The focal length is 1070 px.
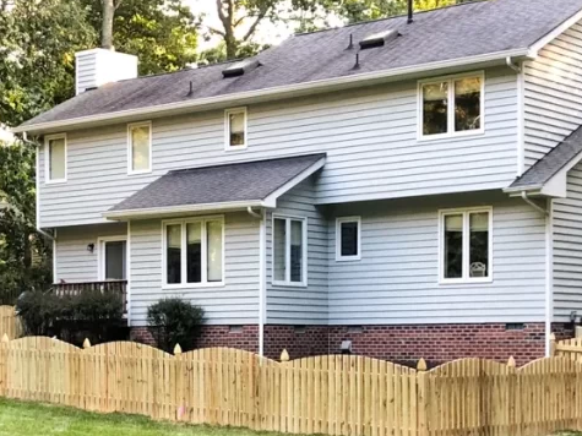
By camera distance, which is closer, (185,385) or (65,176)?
(185,385)

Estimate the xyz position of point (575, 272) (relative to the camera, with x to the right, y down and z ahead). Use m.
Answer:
(5.52, 1.08, 21.69)

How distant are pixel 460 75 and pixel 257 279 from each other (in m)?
5.68

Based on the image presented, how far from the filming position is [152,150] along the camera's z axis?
25.8m

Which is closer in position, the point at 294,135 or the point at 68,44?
the point at 294,135

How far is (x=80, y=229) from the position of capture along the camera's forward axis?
27226 millimetres

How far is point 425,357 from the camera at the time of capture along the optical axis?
72.2ft

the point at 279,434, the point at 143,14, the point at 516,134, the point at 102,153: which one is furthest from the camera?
the point at 143,14

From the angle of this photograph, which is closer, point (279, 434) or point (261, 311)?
point (279, 434)

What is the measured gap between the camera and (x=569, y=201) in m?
21.6

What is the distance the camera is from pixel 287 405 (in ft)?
43.8

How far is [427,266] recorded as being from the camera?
2214 centimetres

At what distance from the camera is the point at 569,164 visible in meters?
20.4

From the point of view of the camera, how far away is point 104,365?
14.8m

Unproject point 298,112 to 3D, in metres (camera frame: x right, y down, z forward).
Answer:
(0.15, -2.31, 23.66)

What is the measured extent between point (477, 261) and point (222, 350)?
9066mm

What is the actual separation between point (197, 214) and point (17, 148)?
1437cm

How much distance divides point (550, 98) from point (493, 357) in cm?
521

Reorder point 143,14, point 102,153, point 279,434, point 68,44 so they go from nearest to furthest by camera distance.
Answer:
point 279,434
point 102,153
point 68,44
point 143,14

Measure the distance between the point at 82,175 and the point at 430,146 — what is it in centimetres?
952

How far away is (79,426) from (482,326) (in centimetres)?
1024

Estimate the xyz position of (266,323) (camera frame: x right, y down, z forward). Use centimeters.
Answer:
(-50, 217, 2193)

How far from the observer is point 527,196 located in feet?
67.1
